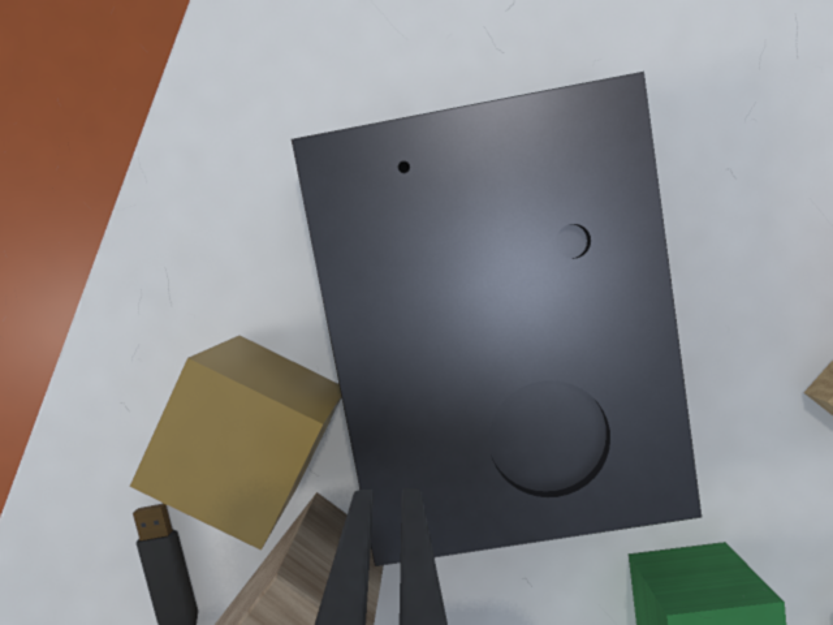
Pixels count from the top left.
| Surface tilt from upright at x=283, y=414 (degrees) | 89 |
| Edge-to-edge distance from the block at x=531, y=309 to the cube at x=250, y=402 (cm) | 0.4 |
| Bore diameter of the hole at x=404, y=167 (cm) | 0.4 |
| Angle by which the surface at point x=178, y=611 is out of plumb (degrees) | 88 |
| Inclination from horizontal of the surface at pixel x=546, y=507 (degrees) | 0 |
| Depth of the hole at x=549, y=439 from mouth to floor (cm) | 0.5 |
